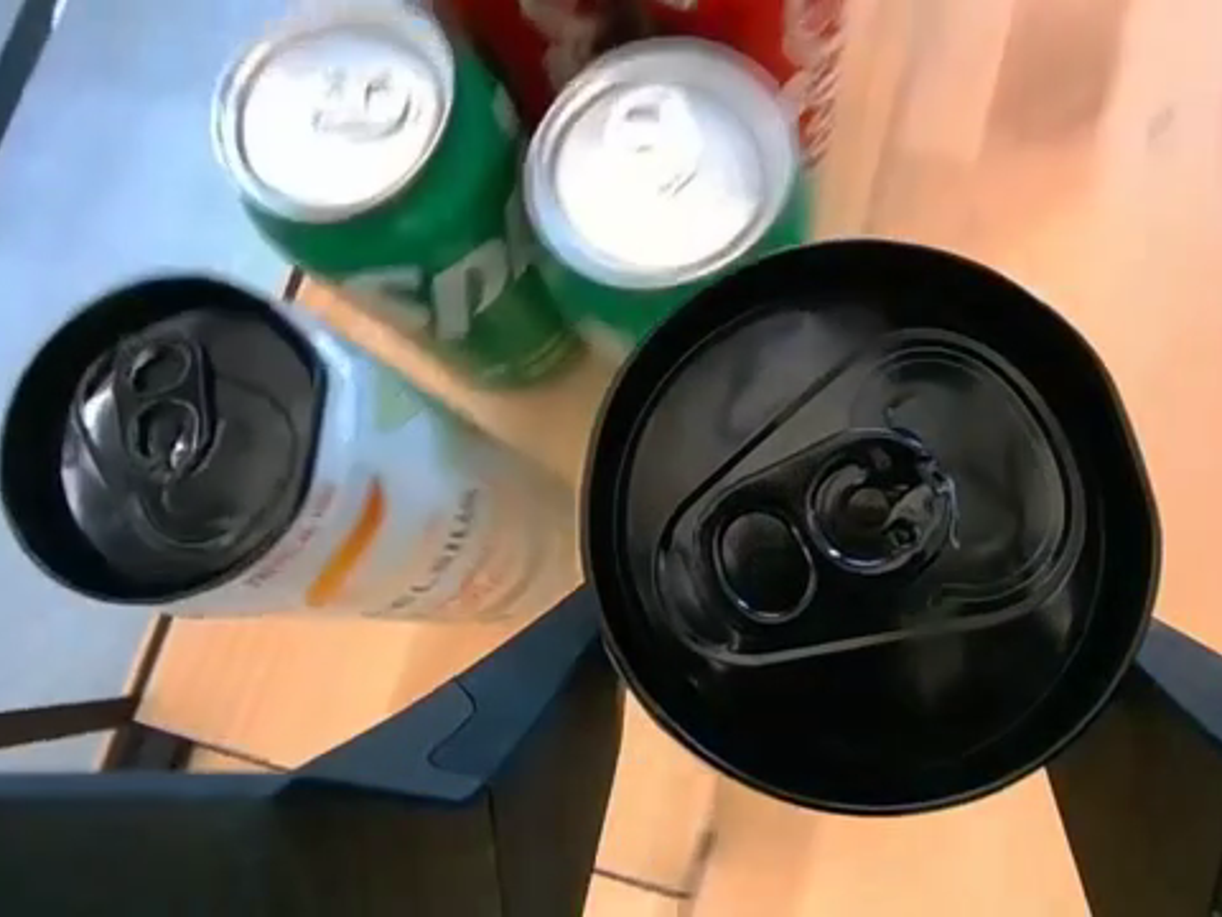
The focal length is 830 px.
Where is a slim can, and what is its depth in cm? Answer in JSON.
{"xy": [240, 480], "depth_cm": 13.0}
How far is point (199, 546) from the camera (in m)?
0.128
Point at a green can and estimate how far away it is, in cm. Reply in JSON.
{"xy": [365, 113], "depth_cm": 18.1}
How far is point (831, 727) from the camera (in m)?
0.077
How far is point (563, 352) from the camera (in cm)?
28.1
